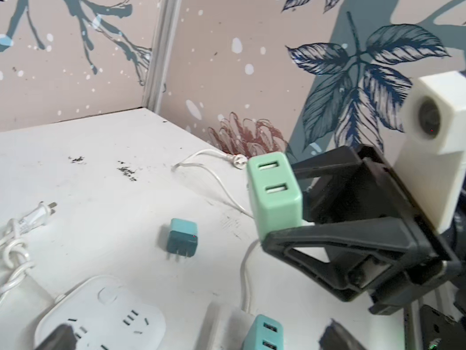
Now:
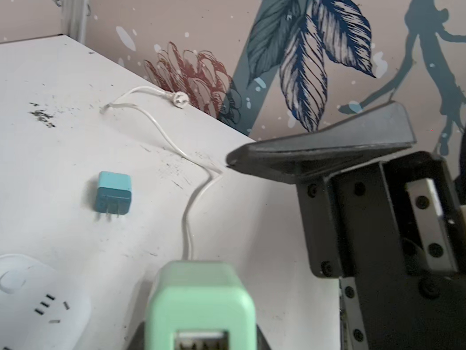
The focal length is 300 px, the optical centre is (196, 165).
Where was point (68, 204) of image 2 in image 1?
[145, 244]
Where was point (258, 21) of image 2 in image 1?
[312, 93]
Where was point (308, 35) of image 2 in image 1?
[361, 105]
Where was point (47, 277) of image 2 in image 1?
[132, 297]
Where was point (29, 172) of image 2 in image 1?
[116, 215]
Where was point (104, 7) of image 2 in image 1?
[177, 85]
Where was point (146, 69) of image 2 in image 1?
[209, 134]
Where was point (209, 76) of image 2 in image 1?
[267, 141]
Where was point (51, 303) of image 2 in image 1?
[135, 317]
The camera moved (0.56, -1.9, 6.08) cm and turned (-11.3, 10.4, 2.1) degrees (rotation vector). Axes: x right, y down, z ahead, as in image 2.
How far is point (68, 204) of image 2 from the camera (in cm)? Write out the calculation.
In image 1: (145, 244)
Lens distortion: small, but non-square pixels can throw off triangulation
Depth ≈ 35.2 cm
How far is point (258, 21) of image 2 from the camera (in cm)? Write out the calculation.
In image 1: (312, 93)
Lens distortion: small, but non-square pixels can throw off triangulation
Depth ≈ 59.3 cm
